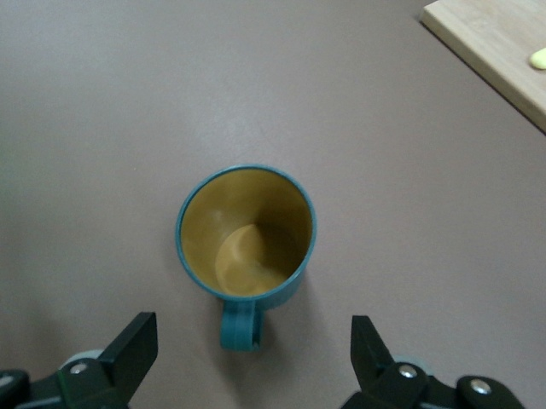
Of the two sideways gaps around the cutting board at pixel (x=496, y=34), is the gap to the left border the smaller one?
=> no
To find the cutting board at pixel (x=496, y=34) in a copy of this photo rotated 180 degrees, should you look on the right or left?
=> left
